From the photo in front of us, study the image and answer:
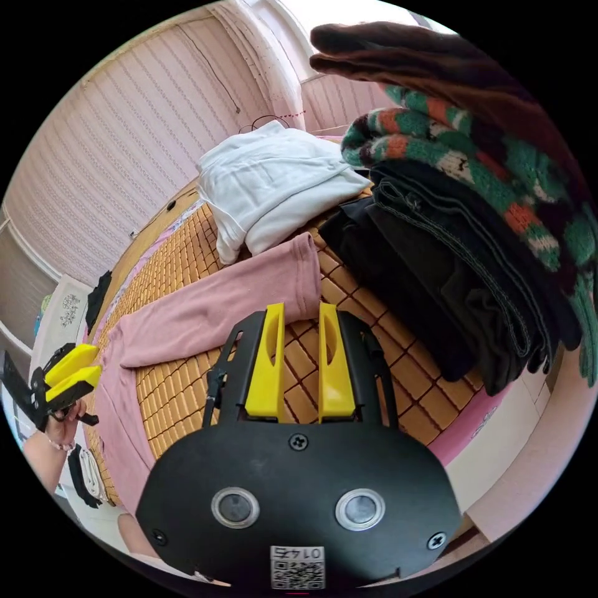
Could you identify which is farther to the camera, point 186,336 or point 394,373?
point 186,336

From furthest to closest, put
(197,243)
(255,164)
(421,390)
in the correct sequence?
(197,243) → (255,164) → (421,390)

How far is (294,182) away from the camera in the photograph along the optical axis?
0.245 metres

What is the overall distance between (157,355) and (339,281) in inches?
12.92

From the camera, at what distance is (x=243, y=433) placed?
1.77 inches

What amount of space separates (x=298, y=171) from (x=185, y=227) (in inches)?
20.43

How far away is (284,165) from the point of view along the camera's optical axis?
25.1 cm

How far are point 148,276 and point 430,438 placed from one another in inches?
30.93

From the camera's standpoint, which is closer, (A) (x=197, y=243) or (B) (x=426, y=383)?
(B) (x=426, y=383)

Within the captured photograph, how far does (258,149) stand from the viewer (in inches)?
10.71

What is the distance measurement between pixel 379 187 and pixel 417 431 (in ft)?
0.787

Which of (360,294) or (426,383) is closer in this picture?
(426,383)

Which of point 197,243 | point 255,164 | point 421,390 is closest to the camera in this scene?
point 421,390

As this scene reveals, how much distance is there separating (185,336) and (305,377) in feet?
0.641

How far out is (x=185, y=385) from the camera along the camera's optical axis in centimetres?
21.1

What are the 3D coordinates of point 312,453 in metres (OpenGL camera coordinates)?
(0.003, -0.044, -0.040)

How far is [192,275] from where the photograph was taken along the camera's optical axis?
344 millimetres

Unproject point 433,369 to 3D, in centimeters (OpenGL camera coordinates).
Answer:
(12.6, -6.1, -12.9)

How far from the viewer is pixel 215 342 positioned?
21.7 centimetres

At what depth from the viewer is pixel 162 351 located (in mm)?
241

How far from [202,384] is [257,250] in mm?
211

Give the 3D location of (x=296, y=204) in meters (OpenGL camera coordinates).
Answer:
(-0.006, 0.153, -0.243)

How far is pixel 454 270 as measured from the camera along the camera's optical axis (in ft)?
0.353
